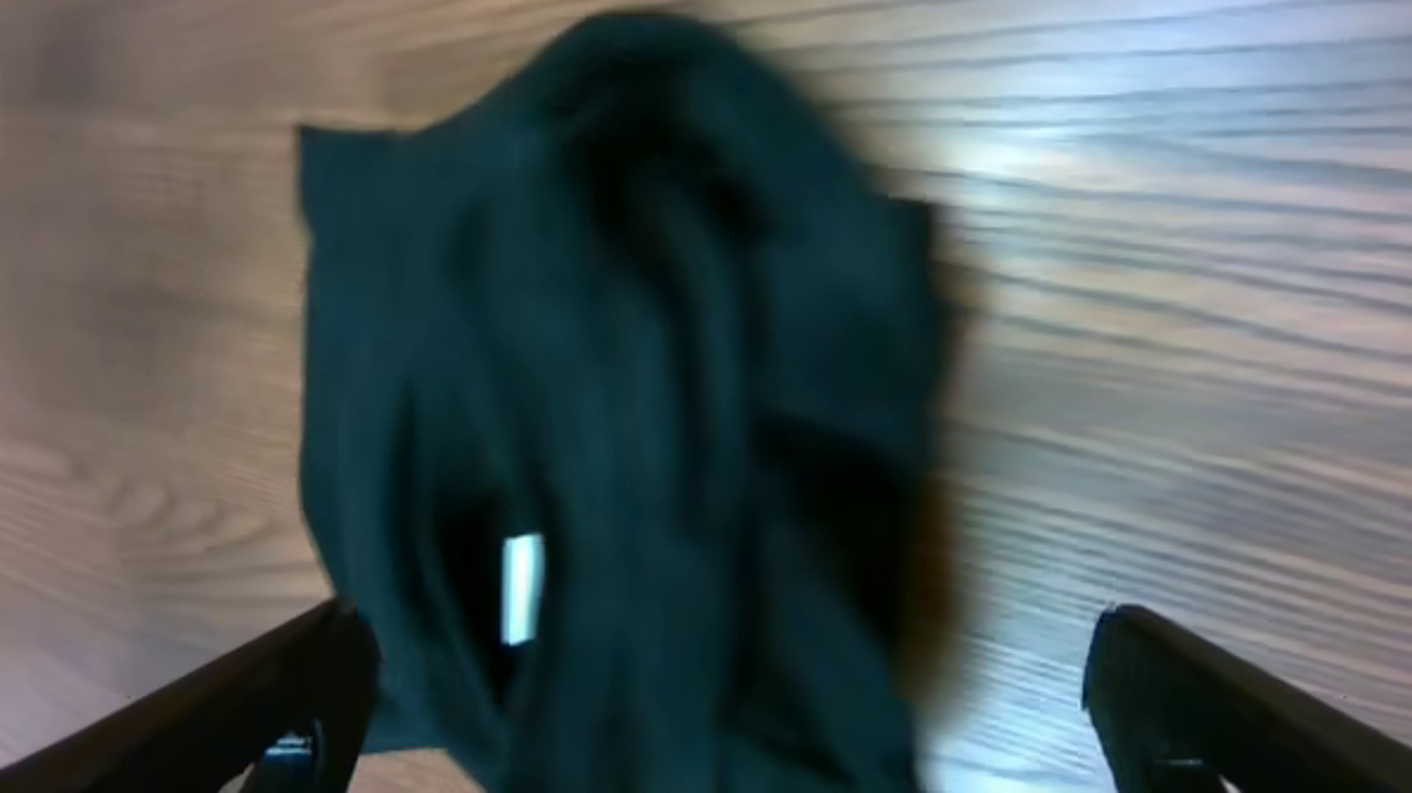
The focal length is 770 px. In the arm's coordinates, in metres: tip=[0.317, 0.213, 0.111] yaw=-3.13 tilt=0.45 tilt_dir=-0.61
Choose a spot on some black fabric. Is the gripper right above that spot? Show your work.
Black fabric: at (624, 334)
Spot straight below the gripper: (890, 430)
Error right in the image ≈ -0.065 m
Error up in the image ≈ 0.024 m
Image right, in the arm's axes = (cos(yaw), sin(yaw)) = (cos(-3.13), sin(-3.13)) = (-1.000, -0.012)
Image up, in the arm's axes = (-sin(yaw), cos(yaw)) = (0.012, -1.000)
Move = error right × image right + error up × image up = -0.065 × (-1.000, -0.012) + 0.024 × (0.012, -1.000) = (0.065, -0.023) m
New position = tip + move = (0.317, 0.213) + (0.065, -0.023) = (0.382, 0.190) m
Length of the move = √(0.065² + (-0.023)²) = 0.069 m
Lined up (within 0.02 m)? 0.069 ≥ 0.02, so no
